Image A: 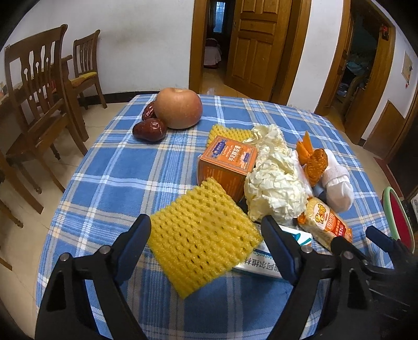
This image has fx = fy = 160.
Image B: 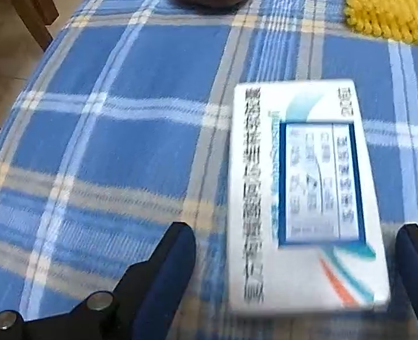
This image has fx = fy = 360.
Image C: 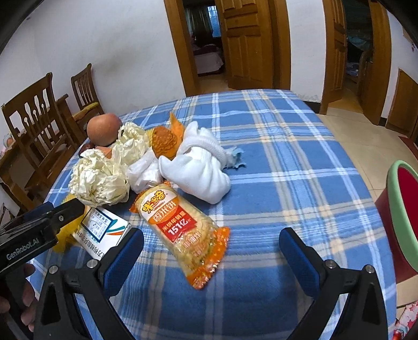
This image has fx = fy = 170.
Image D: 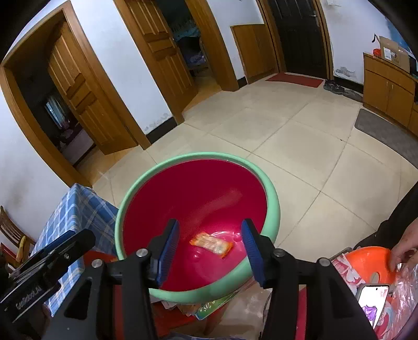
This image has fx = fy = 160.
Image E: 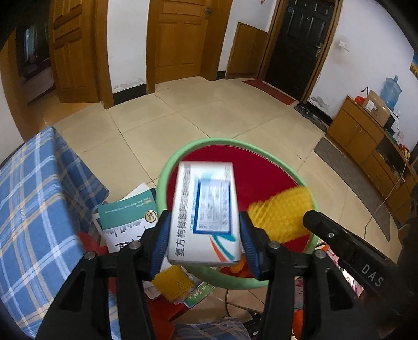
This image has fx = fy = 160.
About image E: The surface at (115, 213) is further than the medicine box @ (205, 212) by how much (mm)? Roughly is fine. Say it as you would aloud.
two hundred eighty-two millimetres
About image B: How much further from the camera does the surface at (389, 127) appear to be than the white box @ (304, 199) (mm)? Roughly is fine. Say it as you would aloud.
twenty-six millimetres
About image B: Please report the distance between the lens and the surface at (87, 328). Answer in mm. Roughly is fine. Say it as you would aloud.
seventy-five millimetres
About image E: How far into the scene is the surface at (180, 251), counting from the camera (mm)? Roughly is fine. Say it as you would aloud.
ninety-three millimetres
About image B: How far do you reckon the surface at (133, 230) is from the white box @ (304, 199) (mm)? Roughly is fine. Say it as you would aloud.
sixty-eight millimetres
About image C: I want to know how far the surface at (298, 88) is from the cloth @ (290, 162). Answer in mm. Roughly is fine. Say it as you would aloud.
one thousand four hundred seventy-nine millimetres
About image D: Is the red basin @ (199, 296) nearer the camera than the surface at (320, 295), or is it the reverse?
the surface at (320, 295)
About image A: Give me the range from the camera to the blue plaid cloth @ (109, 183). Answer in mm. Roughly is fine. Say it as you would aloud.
one hundred sixty-nine millimetres
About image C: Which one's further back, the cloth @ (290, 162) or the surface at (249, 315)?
the cloth @ (290, 162)
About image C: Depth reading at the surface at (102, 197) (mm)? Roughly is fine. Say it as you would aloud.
one hundred thirty millimetres
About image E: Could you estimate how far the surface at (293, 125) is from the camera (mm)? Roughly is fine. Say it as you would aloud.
one thousand four hundred fifty-six millimetres
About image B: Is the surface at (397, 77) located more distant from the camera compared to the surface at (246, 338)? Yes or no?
yes
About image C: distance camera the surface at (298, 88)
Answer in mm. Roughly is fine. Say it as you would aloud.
one thousand two hundred fourteen millimetres
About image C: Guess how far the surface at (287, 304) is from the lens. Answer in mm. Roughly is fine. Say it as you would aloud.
seventy-seven millimetres
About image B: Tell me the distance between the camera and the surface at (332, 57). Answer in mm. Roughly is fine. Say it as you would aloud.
one hundred sixty-four millimetres
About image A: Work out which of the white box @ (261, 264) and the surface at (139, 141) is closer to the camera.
the white box @ (261, 264)
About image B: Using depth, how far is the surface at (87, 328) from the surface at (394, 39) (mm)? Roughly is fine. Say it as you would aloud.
one hundred eighty-eight millimetres
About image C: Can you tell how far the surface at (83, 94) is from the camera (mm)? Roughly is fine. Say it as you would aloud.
one thousand three hundred eleven millimetres
